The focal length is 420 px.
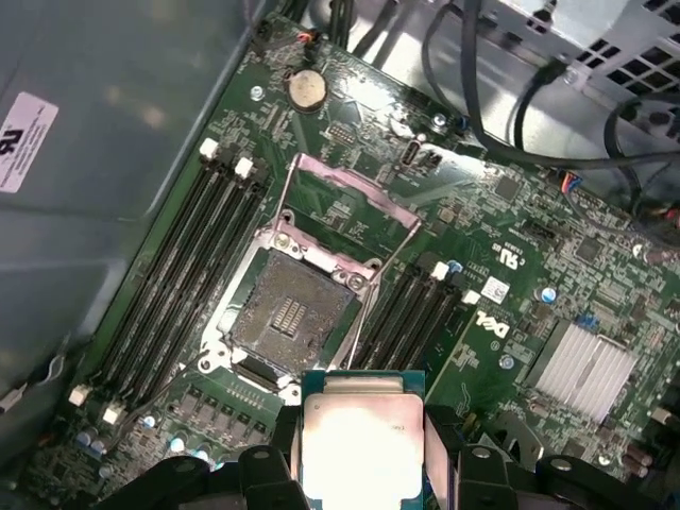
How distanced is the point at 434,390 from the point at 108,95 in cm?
21.1

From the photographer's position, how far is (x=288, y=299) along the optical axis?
0.768 feet

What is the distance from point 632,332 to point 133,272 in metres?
0.286

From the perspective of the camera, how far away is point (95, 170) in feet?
0.537

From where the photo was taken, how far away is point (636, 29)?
19.9cm

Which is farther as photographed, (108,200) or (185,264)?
(185,264)

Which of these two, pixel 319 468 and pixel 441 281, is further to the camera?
pixel 441 281

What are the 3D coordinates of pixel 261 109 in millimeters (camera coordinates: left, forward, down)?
(42, 232, -83)

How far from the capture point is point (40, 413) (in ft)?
0.741

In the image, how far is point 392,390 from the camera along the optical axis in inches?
5.93

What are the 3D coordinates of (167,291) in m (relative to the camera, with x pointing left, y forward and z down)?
(0.095, 0.232, 0.017)

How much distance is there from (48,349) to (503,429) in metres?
0.228

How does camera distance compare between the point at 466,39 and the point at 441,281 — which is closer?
the point at 466,39

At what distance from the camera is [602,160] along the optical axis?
8.68 inches

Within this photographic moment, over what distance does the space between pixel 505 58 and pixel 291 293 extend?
0.186 metres

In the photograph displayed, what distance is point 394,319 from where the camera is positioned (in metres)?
0.237

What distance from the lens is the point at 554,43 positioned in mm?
156
